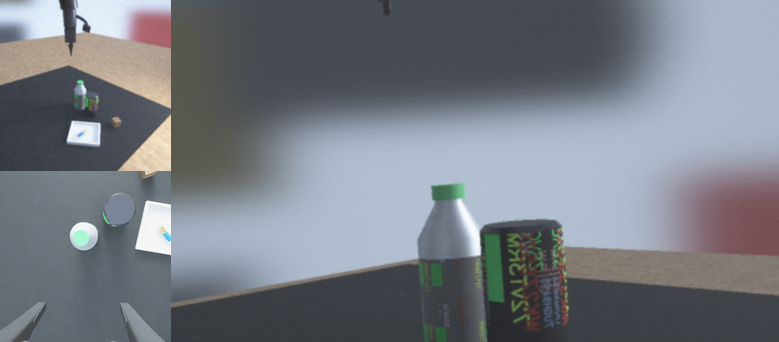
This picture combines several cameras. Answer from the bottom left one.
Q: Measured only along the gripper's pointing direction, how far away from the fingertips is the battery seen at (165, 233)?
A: Moving straight along its axis, the tool tip reaches the level of the battery seen at (165, 233) after 28.8 centimeters.
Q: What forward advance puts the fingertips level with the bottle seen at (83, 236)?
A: Only counting the approach direction, the bottle seen at (83, 236) is forward of the fingertip plane by 15.7 centimeters.
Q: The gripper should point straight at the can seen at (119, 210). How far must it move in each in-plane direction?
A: Aligning the claw with the can seen at (119, 210) in the tool frame takes 5.8 centimeters right and 9.1 centimeters up.
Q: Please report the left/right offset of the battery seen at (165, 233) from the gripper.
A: The lateral shift required before the jaws line up with the battery seen at (165, 233) is 20.6 centimeters right.
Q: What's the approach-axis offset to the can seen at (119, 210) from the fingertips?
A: To be level with the can seen at (119, 210), the gripper must still advance 18.9 centimeters.
